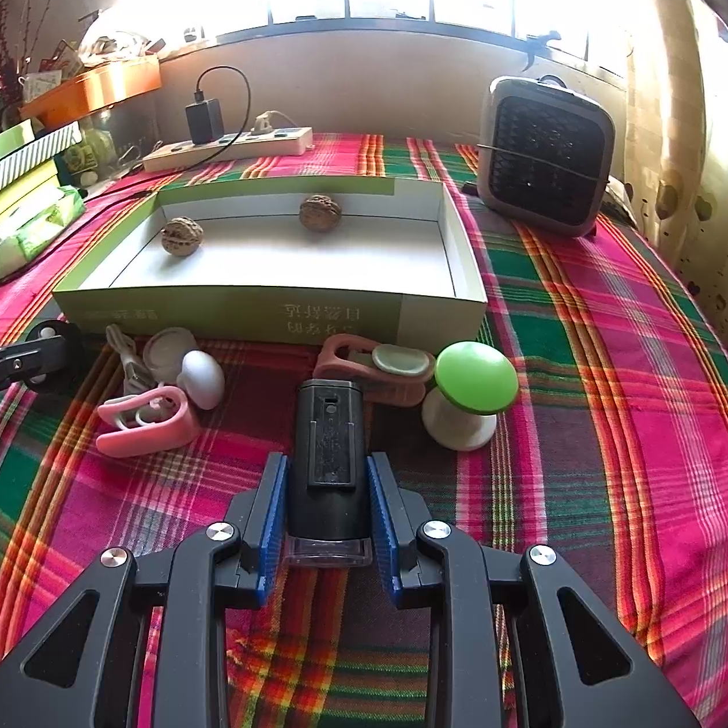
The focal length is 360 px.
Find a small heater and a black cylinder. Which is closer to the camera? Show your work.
Small heater: pixel (544, 136), depth ≈ 19.1 cm
Black cylinder: pixel (327, 495), depth ≈ 10.3 cm
Comparison: 10.3 < 19.1
Closer: black cylinder
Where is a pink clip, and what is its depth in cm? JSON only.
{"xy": [176, 430], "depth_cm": 13.3}
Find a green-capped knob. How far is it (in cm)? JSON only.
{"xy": [474, 376], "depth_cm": 12.0}
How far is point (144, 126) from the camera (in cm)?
49.9
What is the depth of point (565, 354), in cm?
16.2
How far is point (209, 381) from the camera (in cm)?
14.0
